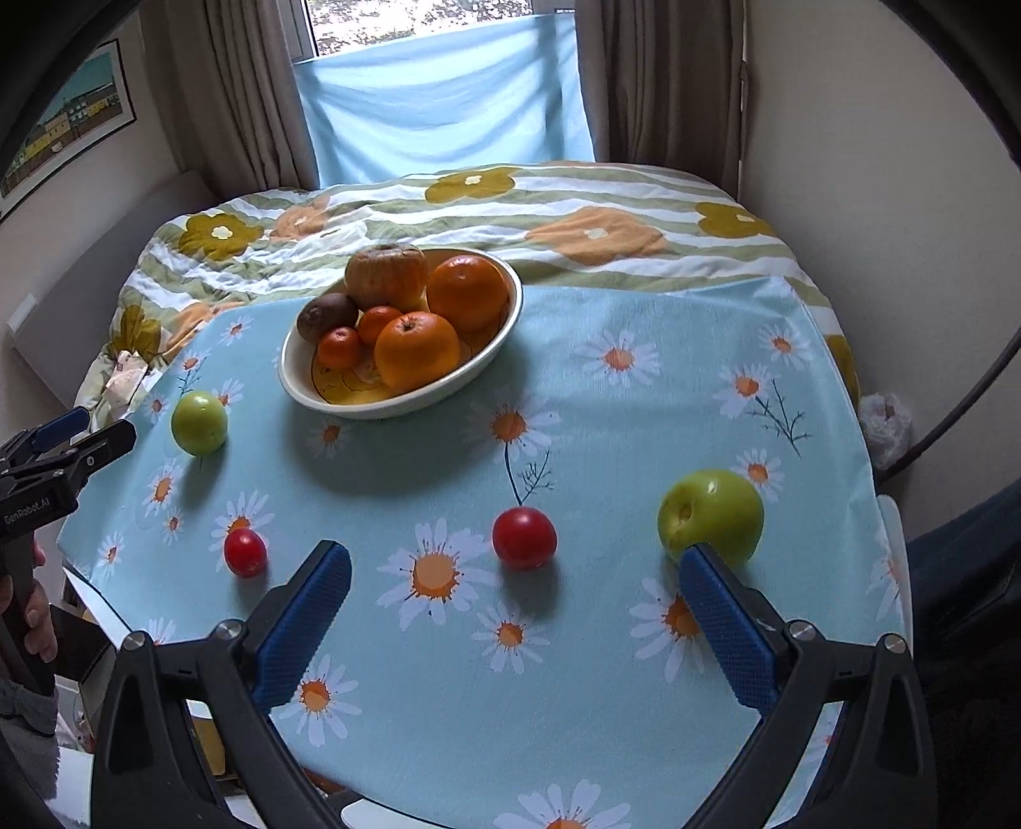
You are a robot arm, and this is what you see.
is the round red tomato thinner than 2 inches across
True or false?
true
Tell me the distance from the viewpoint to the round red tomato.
7.2 inches, roughly.
